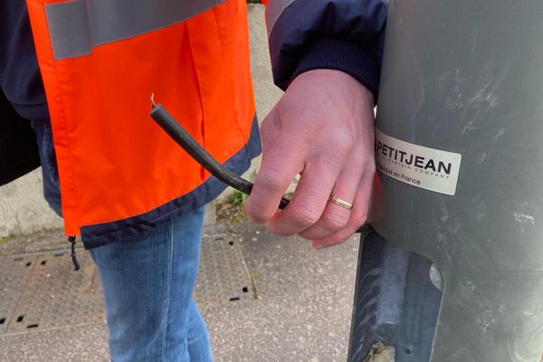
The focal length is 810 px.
check: width of the black cable < 2.4 centimeters? Format: JSON
Answer: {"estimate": true}
Checking: how far is the black cable from my camera right now? Use centimetres. Round it. Format: JSON
Answer: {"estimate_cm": 62}
Guess how far the white sticker is from the lens. Use centimetres. Round it. Format: JSON
Answer: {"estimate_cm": 64}
